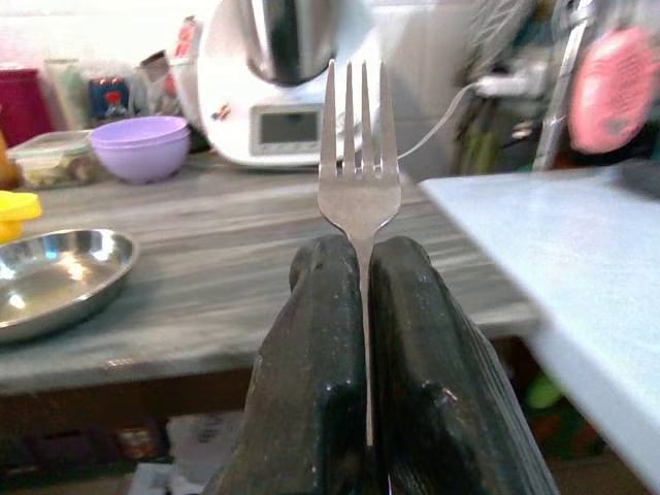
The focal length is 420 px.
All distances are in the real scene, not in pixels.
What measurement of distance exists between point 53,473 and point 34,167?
0.748m

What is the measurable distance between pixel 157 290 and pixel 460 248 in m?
0.283

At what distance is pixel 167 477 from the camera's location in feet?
3.149

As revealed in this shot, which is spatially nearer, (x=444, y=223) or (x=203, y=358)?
(x=203, y=358)

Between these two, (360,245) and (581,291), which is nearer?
(360,245)

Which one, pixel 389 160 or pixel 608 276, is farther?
pixel 608 276

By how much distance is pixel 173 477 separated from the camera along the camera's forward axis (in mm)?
729

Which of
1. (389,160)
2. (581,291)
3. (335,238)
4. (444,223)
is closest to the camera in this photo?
(335,238)

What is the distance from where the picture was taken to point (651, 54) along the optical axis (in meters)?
0.500

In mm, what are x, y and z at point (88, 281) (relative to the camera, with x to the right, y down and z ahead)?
(-207, 35, 365)

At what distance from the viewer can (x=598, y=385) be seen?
0.266m

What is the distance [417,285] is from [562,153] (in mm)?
646

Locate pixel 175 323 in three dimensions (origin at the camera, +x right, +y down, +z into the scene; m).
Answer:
(-0.114, 0.062, 0.318)

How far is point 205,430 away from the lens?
2.591 ft

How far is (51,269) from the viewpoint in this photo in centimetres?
37.8

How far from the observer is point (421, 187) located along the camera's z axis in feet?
1.911

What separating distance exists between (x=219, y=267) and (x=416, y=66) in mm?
693

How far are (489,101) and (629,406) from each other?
633 mm

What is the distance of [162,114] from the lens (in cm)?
80.9

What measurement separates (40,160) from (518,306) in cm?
64.9

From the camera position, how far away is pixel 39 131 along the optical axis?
803mm

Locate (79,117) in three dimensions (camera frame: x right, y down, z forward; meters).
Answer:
(-0.481, -0.242, 0.820)

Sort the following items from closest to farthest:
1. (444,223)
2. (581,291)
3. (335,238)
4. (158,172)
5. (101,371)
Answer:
1. (335,238)
2. (101,371)
3. (581,291)
4. (444,223)
5. (158,172)
